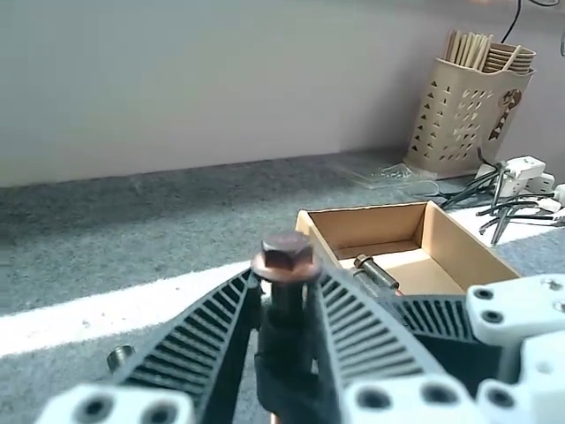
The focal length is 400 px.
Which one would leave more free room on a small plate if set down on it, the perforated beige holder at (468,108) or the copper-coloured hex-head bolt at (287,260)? the copper-coloured hex-head bolt
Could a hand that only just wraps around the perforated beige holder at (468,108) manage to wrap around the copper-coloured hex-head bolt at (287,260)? yes
